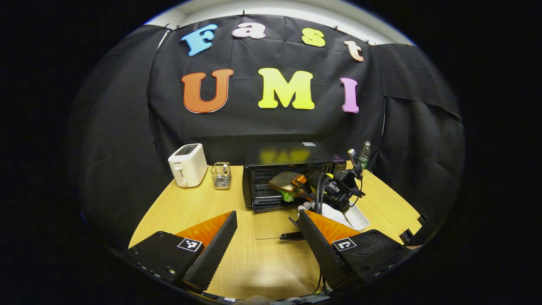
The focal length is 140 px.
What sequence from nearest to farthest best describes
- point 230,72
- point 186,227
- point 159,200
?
point 186,227 < point 159,200 < point 230,72

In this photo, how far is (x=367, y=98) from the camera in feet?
2.34

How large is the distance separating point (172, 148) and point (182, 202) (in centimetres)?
45.7

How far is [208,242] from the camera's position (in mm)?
76

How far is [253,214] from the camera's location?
404 mm

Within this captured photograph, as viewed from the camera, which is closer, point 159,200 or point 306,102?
point 159,200

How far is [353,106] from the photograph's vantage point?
738 mm

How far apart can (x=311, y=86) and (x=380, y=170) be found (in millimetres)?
928

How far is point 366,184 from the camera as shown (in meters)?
0.52

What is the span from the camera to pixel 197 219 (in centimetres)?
35.0

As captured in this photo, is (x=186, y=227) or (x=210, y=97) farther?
(x=210, y=97)

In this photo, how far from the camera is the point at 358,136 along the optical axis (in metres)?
0.82

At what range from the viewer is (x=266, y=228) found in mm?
349

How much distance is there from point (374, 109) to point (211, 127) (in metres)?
1.16

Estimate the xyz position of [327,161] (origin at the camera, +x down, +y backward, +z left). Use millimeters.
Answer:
(17, -377, -176)

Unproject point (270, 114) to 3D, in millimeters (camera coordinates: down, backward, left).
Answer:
(-261, -709, -8)

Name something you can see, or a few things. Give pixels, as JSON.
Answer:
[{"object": "wooden table", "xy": [254, 262]}]

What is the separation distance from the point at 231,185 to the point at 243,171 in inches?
9.33
